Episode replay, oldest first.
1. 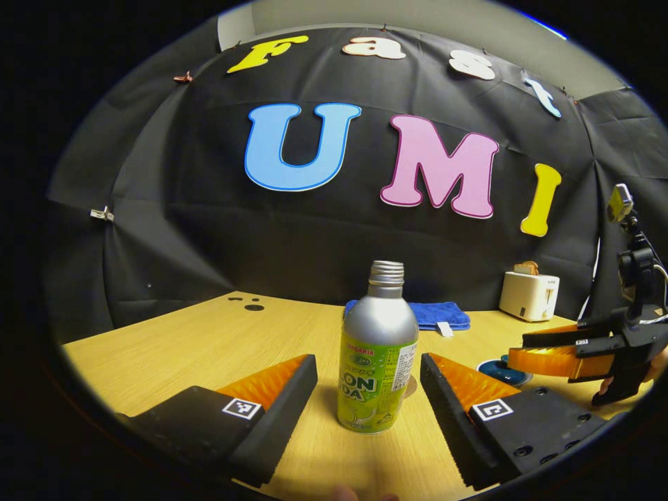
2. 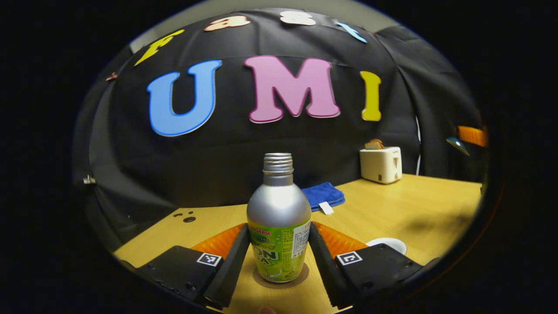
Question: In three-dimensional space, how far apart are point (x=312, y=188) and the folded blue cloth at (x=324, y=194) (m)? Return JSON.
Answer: {"value_m": 0.078}

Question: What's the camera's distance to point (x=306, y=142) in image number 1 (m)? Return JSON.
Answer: {"value_m": 0.528}

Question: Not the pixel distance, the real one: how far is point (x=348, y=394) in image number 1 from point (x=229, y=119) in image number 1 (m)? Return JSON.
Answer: {"value_m": 0.788}

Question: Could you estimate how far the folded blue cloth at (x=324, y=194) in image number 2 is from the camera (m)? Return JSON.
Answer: {"value_m": 0.422}

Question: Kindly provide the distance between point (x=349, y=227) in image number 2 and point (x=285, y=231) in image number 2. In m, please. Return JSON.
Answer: {"value_m": 0.221}

